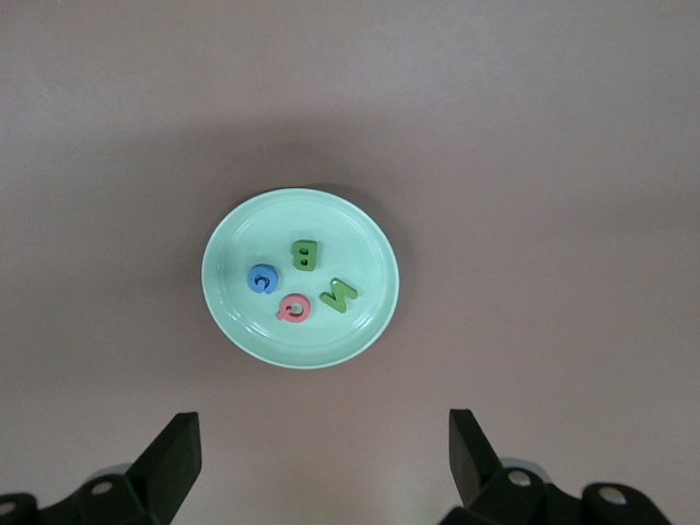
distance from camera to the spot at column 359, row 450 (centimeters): 53.6
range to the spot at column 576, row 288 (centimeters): 45.2
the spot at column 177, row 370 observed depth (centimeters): 49.6
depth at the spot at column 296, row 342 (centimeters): 47.2
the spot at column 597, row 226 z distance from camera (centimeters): 42.7
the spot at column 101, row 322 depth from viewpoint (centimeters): 47.4
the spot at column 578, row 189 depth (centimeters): 41.4
